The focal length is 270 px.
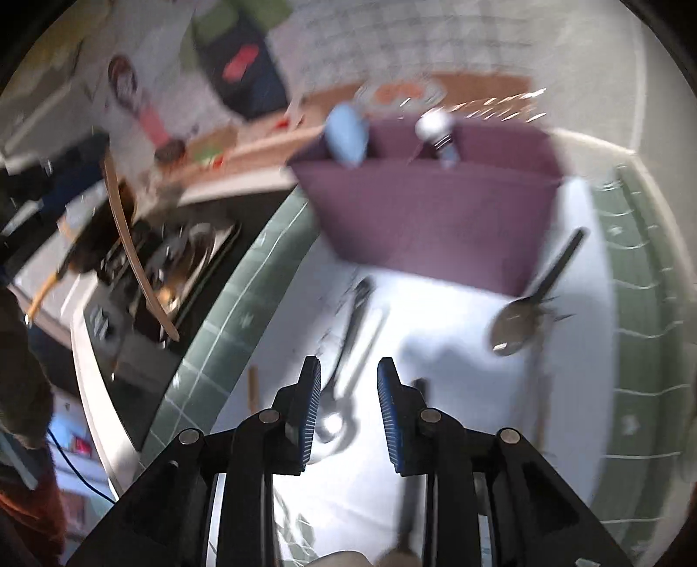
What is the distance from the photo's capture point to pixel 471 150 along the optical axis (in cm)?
16.4

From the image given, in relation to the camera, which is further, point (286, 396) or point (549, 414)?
point (549, 414)

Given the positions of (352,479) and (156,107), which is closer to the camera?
(352,479)

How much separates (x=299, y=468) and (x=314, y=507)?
0.403ft

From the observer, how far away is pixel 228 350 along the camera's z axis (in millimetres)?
240

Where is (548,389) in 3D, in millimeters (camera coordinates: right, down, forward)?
(134, 62, 134)

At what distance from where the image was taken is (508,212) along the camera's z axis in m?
0.12

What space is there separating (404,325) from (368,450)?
0.312ft

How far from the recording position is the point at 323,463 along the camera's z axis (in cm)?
15.9

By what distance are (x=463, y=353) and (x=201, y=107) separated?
1.922 feet

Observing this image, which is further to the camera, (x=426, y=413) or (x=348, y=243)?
(x=348, y=243)

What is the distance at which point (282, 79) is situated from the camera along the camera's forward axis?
28.8 centimetres

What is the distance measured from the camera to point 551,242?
0.619 feet

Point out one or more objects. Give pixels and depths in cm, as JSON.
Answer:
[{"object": "purple utensil holder", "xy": [427, 218], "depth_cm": 15.7}, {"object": "shiny metal spoon", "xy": [338, 419], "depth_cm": 17.5}, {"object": "dark-handled spoon", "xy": [529, 301], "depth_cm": 17.0}, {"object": "bench", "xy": [227, 349], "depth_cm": 24.1}, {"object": "light-blue utensil", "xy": [346, 135], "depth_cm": 18.9}]

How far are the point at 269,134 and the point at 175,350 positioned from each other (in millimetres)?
376

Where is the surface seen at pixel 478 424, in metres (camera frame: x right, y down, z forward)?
(0.083, 0.081, 0.142)

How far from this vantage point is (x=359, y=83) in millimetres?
263

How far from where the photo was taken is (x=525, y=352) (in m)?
0.15
